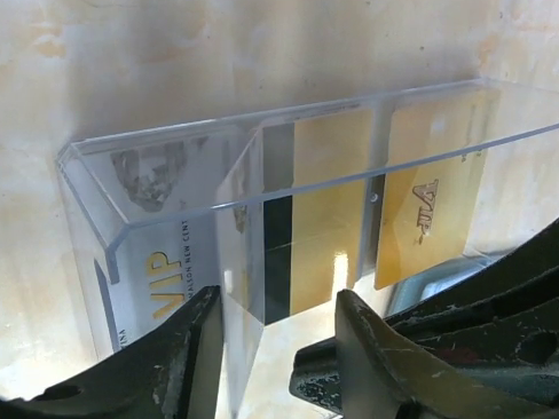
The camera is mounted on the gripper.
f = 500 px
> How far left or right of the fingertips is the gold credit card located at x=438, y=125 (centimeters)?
6.8 centimeters right to line up with the gold credit card located at x=438, y=125.
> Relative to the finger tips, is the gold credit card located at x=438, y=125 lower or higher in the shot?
The gold credit card located at x=438, y=125 is higher in the shot.
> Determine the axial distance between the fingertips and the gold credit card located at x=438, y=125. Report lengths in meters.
That'd be 0.089 meters.
